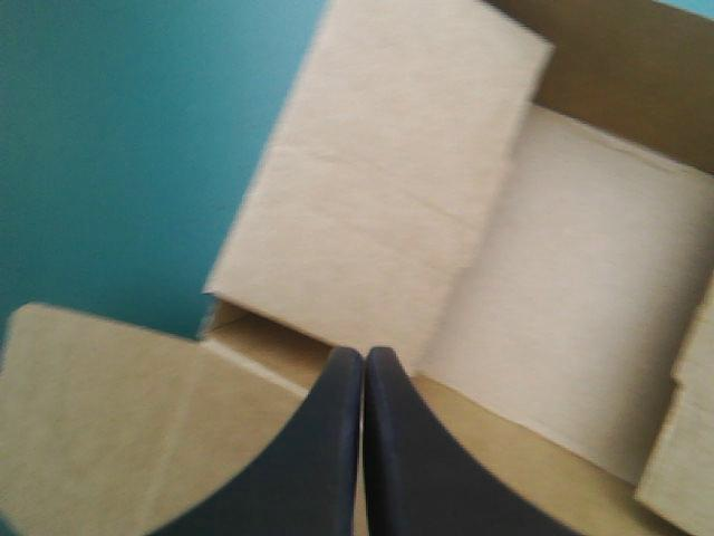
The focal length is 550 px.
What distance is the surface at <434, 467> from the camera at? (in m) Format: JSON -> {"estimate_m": 0.075}
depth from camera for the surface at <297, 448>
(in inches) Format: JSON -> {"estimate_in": 3.1}
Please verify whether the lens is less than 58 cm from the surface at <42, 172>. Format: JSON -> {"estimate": true}
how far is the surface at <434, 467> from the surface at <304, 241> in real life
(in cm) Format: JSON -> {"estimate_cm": 16.5}
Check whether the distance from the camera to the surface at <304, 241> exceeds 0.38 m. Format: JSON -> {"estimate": false}
